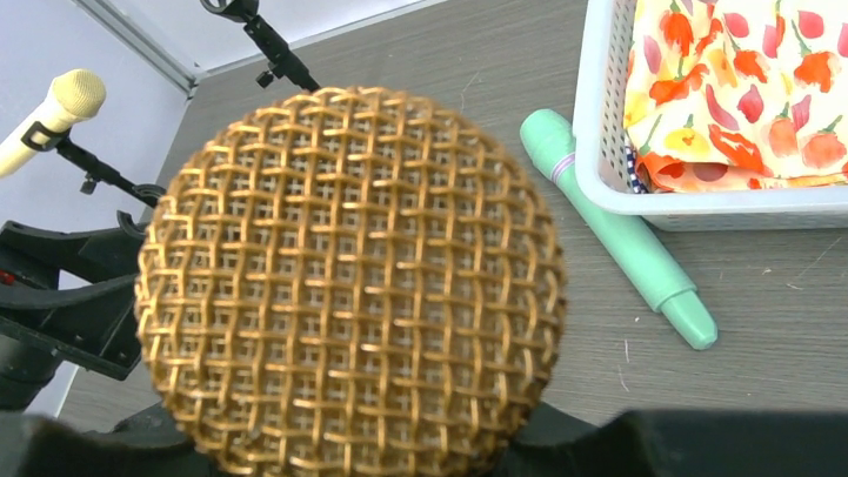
[request] Please work out how wide the golden-brown microphone at (349, 282) is. Use a full sentence.
[reply] The span of the golden-brown microphone at (349, 282) from edge to edge is 5.4cm.
[request] Looking at this photo, what's the depth of the mint-green microphone at (665, 286)? Use a full sentence.
[reply] In this image, the depth of the mint-green microphone at (665, 286) is roughly 34.3cm.
[request] Give the 3D distance separating the mint-green microphone at (665, 286) and the white basket at (807, 207). Use a full sentence.
[reply] distance from the mint-green microphone at (665, 286) to the white basket at (807, 207) is roughly 10.0cm
